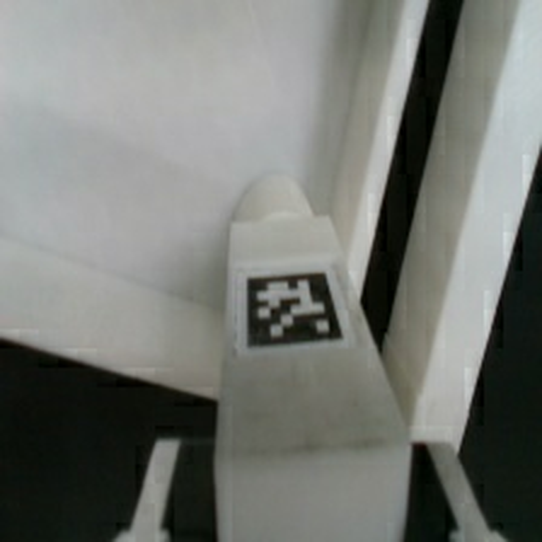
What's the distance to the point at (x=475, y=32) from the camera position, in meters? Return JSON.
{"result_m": 0.138}
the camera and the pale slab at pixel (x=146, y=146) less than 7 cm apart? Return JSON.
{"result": false}
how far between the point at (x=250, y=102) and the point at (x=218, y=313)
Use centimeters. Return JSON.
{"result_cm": 4.8}
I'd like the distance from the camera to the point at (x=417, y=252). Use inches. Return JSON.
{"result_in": 6.1}
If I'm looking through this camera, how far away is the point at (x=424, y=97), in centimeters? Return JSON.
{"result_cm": 15.0}
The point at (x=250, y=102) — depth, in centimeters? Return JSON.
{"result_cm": 13.9}
